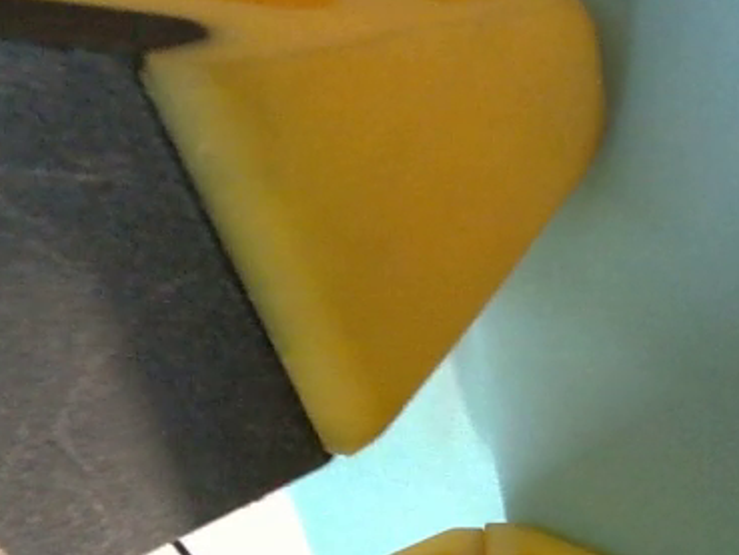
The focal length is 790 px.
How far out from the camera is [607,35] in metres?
0.07

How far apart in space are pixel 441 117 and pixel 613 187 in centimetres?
2.8

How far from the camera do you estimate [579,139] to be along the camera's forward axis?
2.73 inches

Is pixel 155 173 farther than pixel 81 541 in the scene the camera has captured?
No

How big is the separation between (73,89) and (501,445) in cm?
6.7

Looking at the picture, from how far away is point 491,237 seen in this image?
0.211ft

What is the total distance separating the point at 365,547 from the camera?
124 millimetres

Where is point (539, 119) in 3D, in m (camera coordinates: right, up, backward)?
(0.014, 0.013, -0.064)

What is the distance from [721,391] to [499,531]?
1.15 inches

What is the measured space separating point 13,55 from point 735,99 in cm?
5.5

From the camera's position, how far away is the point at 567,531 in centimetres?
9.0

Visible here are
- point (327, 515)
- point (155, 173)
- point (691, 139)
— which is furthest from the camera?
point (327, 515)

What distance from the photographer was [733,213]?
2.64 inches

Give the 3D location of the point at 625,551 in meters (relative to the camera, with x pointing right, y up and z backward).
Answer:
(0.028, -0.030, -0.084)

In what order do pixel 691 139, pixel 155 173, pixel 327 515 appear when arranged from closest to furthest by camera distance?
pixel 155 173
pixel 691 139
pixel 327 515

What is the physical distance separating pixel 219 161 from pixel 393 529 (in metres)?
0.08

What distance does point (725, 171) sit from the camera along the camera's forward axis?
0.07m

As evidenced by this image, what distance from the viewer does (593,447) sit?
0.277 ft

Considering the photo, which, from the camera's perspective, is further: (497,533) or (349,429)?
(497,533)

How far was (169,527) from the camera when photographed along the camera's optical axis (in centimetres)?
6.9

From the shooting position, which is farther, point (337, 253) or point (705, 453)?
point (705, 453)

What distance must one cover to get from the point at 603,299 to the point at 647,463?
0.058 feet

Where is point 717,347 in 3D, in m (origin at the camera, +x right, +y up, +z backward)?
(0.033, -0.007, -0.071)
